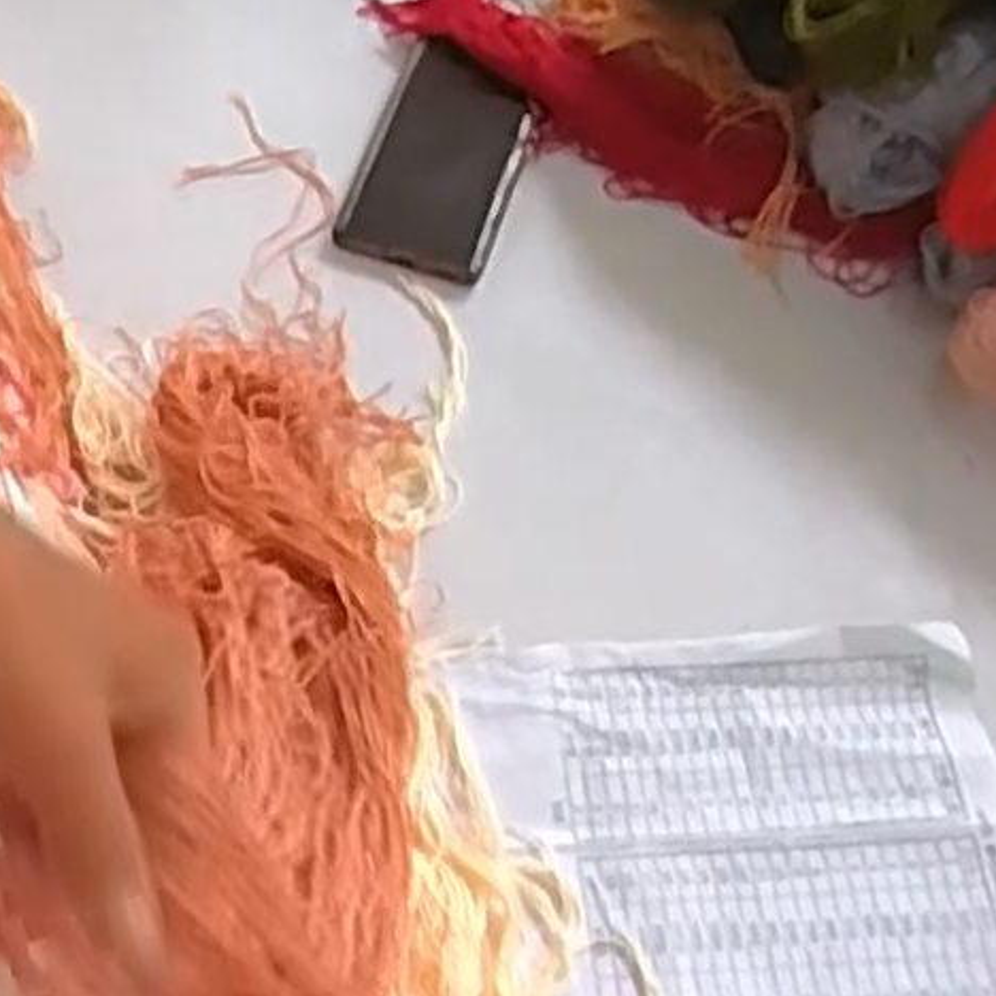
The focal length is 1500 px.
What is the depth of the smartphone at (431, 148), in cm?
75.4
